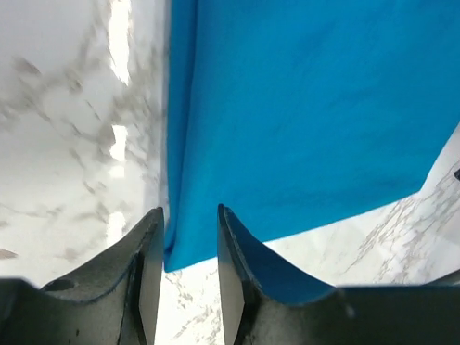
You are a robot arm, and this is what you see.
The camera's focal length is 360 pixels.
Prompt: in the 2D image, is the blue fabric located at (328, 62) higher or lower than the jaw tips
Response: higher

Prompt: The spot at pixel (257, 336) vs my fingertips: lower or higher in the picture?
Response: lower

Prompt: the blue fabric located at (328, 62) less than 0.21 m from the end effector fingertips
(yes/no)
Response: yes

